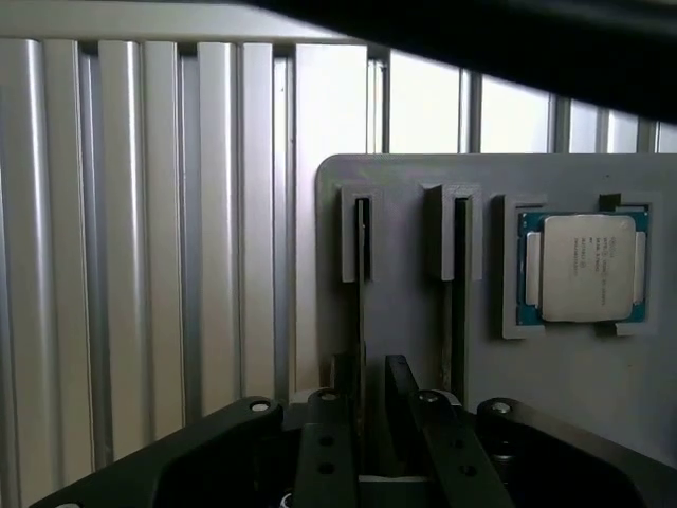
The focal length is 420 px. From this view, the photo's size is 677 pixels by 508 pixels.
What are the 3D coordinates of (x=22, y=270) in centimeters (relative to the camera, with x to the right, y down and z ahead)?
(-13.4, 0.5, 17.5)

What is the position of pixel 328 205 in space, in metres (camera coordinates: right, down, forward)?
(-0.004, -0.022, 0.173)

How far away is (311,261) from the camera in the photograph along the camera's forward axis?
0.584 feet

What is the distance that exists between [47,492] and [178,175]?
0.151 metres

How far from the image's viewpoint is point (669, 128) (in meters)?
0.182

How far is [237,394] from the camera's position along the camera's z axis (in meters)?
0.181

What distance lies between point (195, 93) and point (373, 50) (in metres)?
0.079

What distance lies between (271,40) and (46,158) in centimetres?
10.7

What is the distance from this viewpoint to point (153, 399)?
18.0 cm

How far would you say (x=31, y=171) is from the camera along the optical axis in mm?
173

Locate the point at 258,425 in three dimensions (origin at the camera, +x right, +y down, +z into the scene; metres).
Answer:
(-0.019, 0.040, 0.099)

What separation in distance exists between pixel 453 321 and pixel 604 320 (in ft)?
0.202

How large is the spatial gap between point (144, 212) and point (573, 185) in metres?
0.183

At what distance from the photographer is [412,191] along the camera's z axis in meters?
0.173

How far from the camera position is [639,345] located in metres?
0.180

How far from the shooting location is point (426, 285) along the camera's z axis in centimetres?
17.5

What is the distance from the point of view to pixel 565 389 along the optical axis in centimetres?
18.0

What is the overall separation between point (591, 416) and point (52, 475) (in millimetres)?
239
